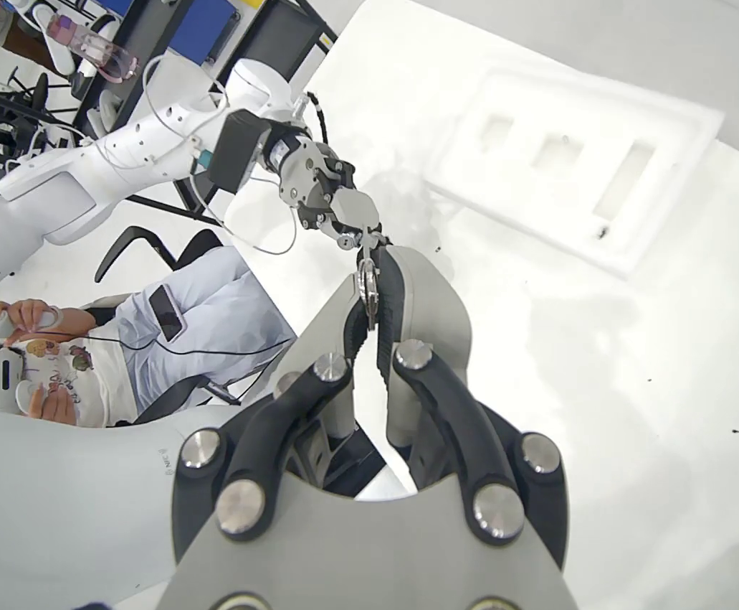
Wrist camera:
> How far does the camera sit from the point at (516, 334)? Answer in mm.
Estimated at 451 millimeters.
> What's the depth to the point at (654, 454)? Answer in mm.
Roughly 366 millimeters.
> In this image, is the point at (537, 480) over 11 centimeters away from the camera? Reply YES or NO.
NO.
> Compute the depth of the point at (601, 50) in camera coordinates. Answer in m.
0.915 meters from the camera.
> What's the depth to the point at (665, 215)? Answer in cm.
Estimated at 33.8 centimeters.
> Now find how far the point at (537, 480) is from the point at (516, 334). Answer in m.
It's about 0.416 meters.
